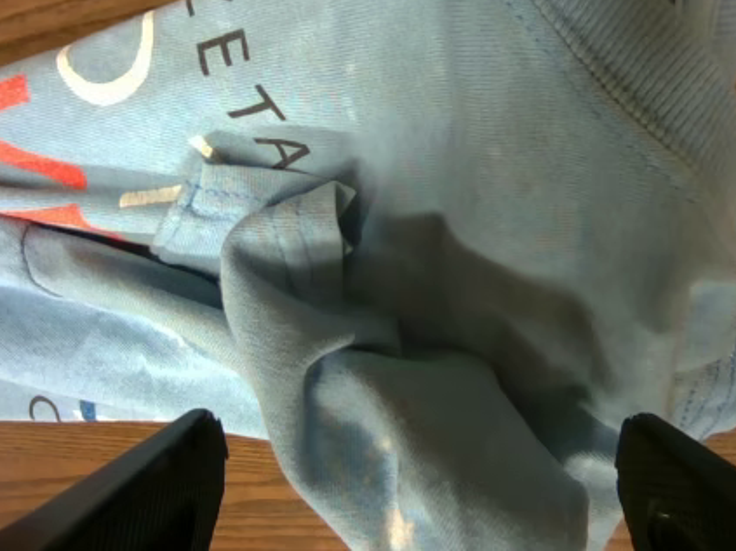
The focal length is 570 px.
[request] side-to-side offset of the cloth located at (338,211) from fingertips
Report lengths in cm. A rough figure will do. Just the number. Positive means right.
[reply] -2
[request] Approach-axis distance from fingertips to the cloth located at (338,211), please. Report lengths in cm. A rough figure will do. Just the number.
[reply] 5
